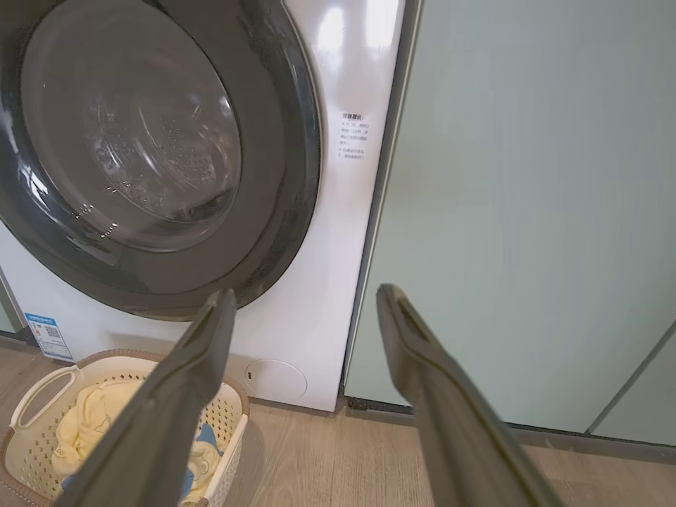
Ranking the surface at (525,131) and the surface at (516,407) by depth, the farther comes out as the surface at (516,407).
